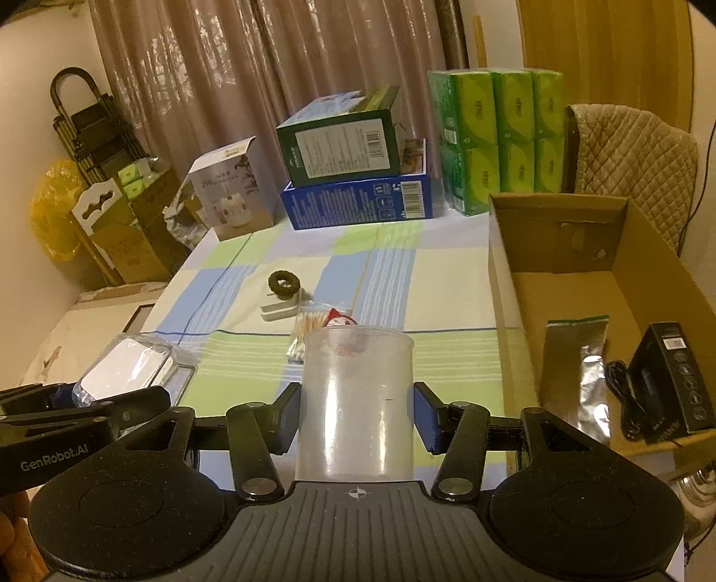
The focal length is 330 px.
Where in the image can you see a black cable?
(620,394)

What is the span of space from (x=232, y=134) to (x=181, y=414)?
178.0 centimetres

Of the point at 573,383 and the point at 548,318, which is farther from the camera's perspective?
the point at 548,318

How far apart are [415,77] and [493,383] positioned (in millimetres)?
1373

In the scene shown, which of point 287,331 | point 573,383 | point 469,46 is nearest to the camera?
point 573,383

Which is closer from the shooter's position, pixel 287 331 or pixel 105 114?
pixel 287 331

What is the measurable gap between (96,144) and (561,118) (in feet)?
6.754

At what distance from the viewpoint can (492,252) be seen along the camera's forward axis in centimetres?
37.5

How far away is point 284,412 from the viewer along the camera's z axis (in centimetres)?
10.6

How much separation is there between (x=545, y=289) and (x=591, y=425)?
0.770ft

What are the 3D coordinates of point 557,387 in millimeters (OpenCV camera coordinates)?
(201, 78, 287)

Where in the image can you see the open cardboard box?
(577, 287)

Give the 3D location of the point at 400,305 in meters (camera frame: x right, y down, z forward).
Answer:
(0.059, -0.006, 0.454)

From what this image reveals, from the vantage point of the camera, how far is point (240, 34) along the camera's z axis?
1063mm

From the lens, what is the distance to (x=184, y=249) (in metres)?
1.307

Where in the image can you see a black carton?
(676, 385)

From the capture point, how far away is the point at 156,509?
0.144 feet

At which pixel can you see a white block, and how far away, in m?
(280, 310), 0.476 m

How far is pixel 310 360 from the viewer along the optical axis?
13.5cm

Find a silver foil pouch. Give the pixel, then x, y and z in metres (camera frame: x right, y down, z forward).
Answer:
(582,372), at (0.210, 0.057, 0.257)

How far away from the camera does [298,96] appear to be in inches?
51.05

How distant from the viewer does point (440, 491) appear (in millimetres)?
57

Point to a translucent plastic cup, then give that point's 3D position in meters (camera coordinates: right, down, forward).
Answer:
[356,399], at (0.000, 0.033, 0.121)
